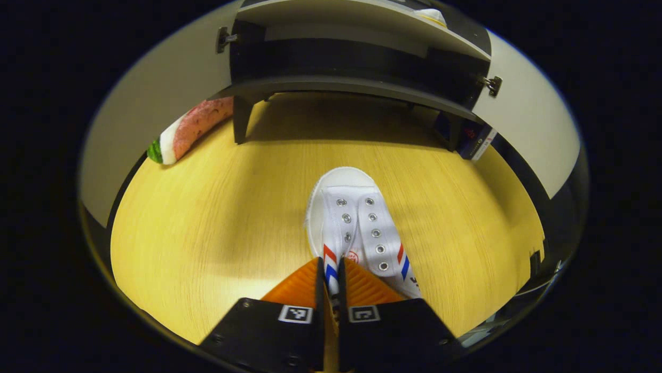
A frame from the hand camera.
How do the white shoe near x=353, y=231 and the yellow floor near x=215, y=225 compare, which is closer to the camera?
The white shoe is nearer.

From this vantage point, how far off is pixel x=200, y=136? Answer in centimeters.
It's 27cm away.

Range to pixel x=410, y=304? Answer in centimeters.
6cm, roughly.

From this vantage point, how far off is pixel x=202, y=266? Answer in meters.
Depth: 0.14m.

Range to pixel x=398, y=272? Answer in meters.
The depth is 0.13m.

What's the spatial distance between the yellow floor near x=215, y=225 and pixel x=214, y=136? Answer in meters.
The distance is about 0.23m.

